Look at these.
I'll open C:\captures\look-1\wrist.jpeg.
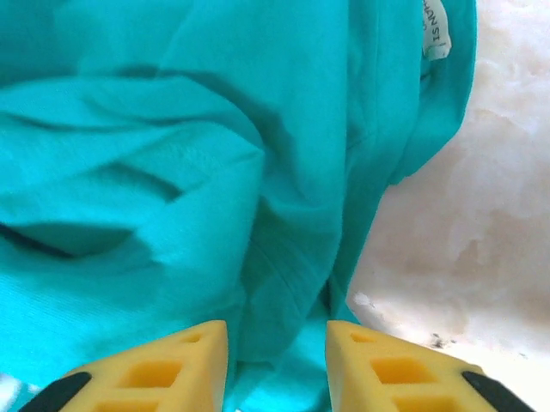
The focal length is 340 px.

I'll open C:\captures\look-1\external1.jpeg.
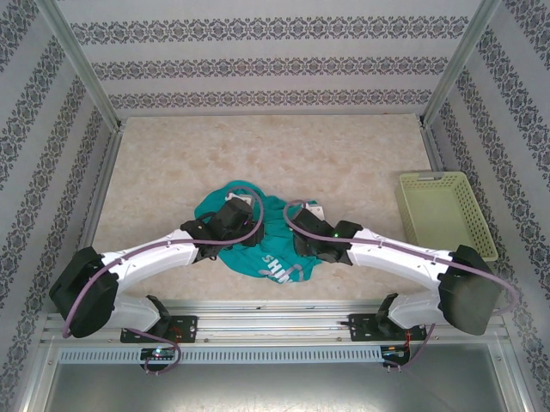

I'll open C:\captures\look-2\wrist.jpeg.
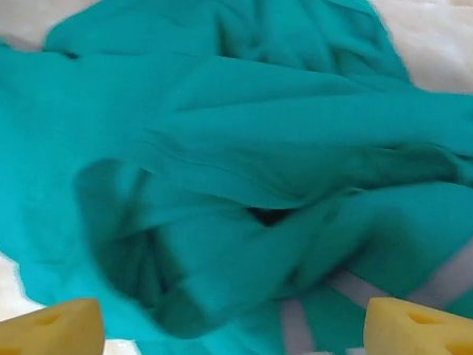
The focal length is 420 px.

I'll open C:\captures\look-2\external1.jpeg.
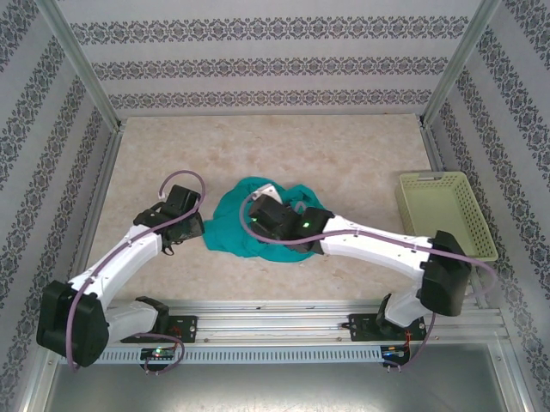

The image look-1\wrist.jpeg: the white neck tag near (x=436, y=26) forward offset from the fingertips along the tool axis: 100 millimeters.
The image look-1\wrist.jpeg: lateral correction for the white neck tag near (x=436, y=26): Right.
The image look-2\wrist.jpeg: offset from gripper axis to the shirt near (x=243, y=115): 5 millimeters right and 1 millimeter up.
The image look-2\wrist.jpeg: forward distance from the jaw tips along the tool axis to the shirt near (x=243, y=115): 132 millimeters.
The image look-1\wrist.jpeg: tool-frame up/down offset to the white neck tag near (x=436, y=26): 81 millimeters up.
